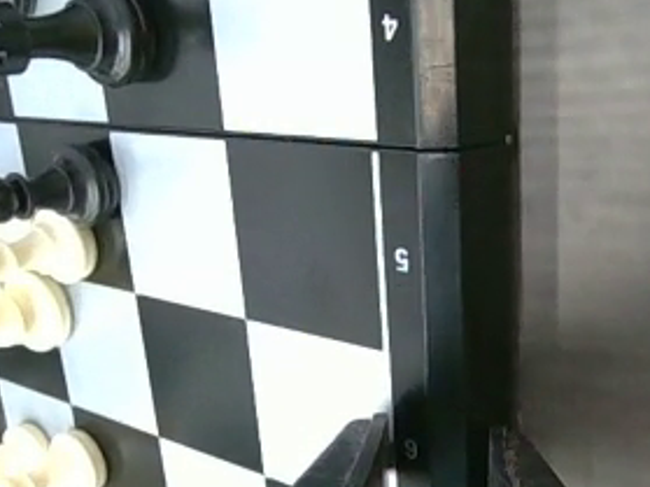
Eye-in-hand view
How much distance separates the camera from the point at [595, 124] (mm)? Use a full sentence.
The depth of the point at [595, 124] is 128 mm.
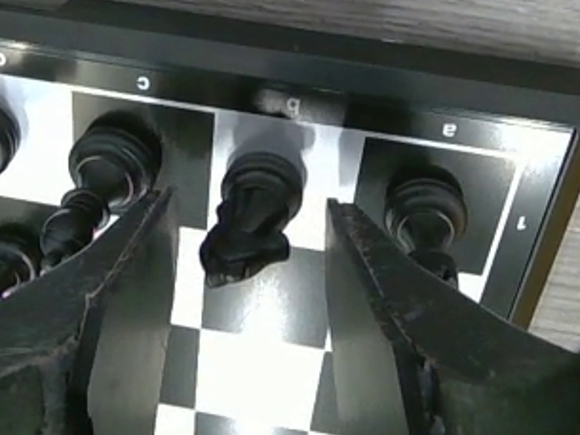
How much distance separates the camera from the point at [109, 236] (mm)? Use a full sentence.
The depth of the point at [109, 236] is 119 mm.
